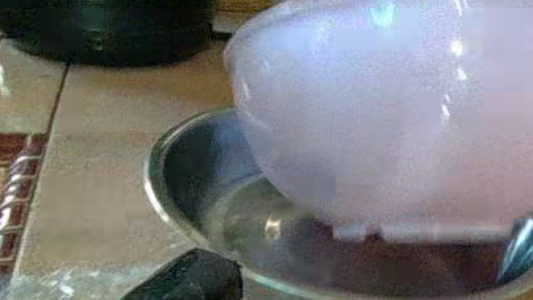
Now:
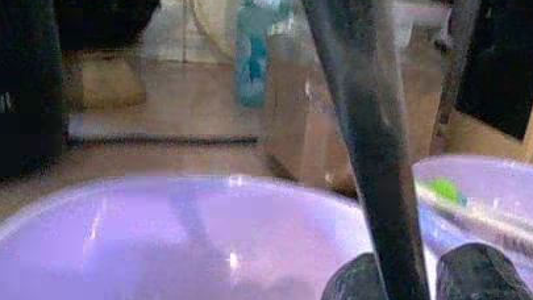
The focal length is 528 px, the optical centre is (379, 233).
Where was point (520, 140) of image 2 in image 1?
out of view
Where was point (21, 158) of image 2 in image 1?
[180, 41]
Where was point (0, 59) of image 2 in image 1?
out of view
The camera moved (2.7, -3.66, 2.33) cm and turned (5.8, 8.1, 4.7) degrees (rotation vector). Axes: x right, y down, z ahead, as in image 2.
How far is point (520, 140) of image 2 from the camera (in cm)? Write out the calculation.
Match in image 1: out of view, so can't triangulate
Depth by eye ≈ 39.1 cm
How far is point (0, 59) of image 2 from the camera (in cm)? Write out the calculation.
Match in image 1: out of view, so can't triangulate
Depth by eye ≈ 30.5 cm
